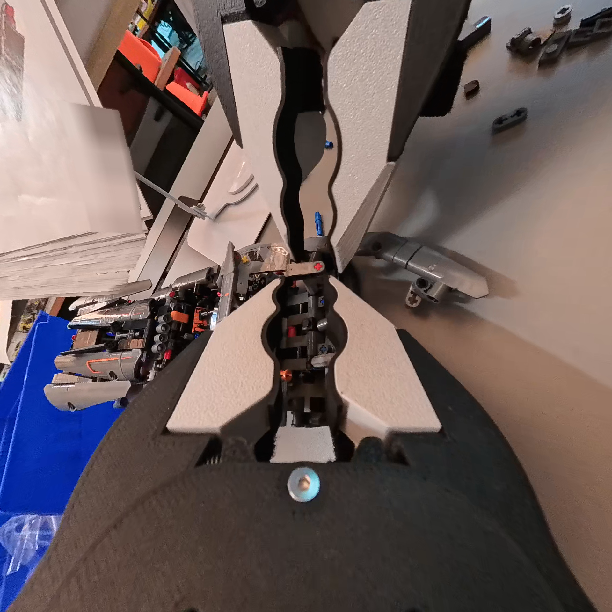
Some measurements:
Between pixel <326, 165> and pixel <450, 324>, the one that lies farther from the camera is pixel <326, 165>.
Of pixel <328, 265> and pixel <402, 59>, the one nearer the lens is pixel <402, 59>.
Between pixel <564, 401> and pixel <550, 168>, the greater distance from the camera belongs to pixel <550, 168>.
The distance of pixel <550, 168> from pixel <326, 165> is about 15.9 cm.
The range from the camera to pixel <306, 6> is 9.5 cm.
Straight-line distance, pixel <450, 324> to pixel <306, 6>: 14.9 cm.
